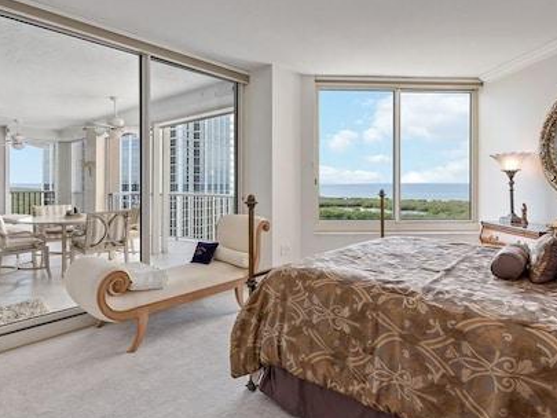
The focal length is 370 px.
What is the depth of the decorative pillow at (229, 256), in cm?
364.3
